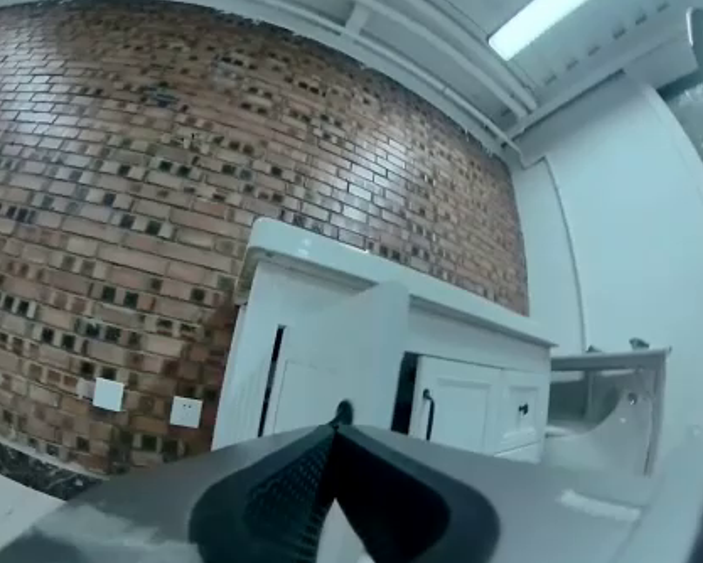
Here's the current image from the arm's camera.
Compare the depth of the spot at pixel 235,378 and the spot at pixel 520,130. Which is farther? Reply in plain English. Looks like the spot at pixel 520,130.
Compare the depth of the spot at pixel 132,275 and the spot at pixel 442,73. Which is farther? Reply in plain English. Looks like the spot at pixel 442,73.
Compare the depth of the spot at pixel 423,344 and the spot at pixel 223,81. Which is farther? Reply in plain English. Looks like the spot at pixel 223,81.
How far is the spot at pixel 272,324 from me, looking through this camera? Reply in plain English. Estimated at 37.9 cm.
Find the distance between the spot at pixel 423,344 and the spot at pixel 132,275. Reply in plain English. 86.1 cm or so.
